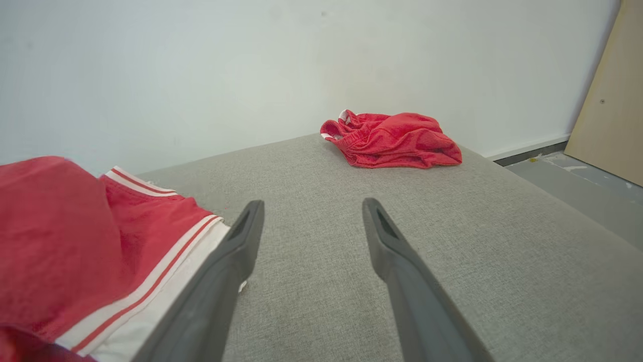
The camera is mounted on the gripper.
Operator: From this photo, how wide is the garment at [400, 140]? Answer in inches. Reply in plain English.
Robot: The true width of the garment at [400, 140] is 2.8 inches.
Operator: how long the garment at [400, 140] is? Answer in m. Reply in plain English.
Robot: The maximum extent of the garment at [400, 140] is roughly 0.186 metres.
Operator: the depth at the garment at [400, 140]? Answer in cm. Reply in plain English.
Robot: Seen from the camera, the garment at [400, 140] lies at a depth of 31.2 centimetres.
